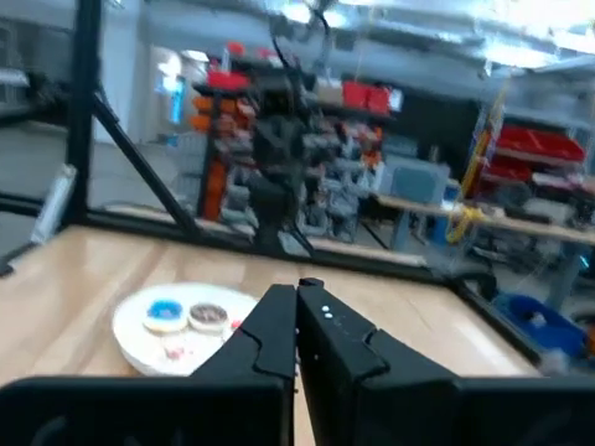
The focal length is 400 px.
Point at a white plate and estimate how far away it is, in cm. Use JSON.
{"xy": [141, 345], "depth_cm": 40.0}
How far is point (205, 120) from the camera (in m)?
2.44
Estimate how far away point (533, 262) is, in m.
3.50
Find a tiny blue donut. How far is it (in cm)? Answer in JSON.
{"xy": [166, 310], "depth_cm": 45.9}
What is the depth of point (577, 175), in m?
3.36
